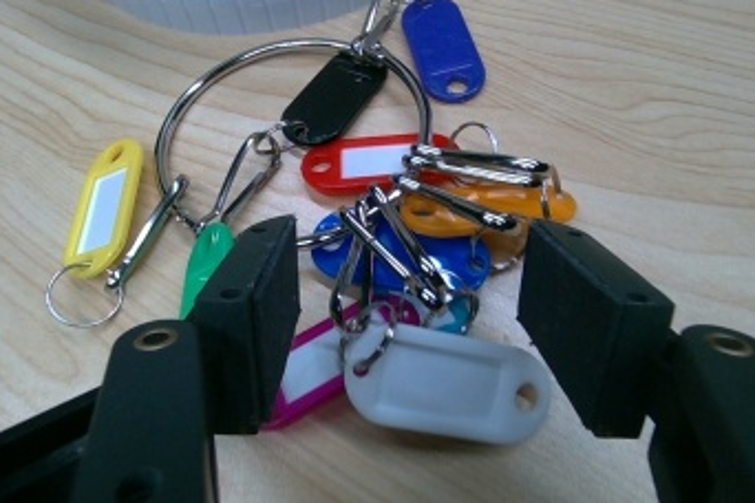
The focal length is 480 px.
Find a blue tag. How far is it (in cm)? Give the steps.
Location: (442, 45)
Edge pixels: (413, 59), (472, 38)
Apparent size = √((472 − 413)² + (59 − 38)²) = 63 px
Actual size ≈ 2.2 cm
Depth = focal length × actual size / apparent size = 480 × 2.2 / 63 = 16.8 cm
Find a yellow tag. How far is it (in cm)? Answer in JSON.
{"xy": [98, 237], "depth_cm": 13.3}
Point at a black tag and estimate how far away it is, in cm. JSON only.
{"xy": [318, 115], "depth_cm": 15.5}
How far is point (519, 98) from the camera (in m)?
0.158
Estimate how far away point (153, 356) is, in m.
0.061
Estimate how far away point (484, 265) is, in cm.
12.4
